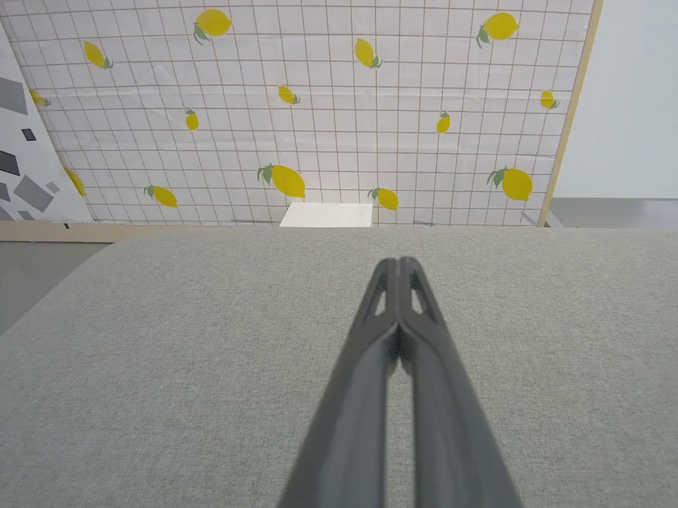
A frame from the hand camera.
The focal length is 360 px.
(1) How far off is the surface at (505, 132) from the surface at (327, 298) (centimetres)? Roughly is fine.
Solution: Straight line: 70 cm.
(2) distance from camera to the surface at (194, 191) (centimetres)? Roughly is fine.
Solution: That's 100 cm.
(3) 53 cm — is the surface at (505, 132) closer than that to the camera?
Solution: no
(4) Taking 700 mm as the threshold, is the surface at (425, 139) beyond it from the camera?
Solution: yes
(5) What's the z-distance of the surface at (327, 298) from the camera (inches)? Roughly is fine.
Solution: Depth: 13 in.
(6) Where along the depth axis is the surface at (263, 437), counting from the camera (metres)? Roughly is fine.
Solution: About 0.23 m from the camera.
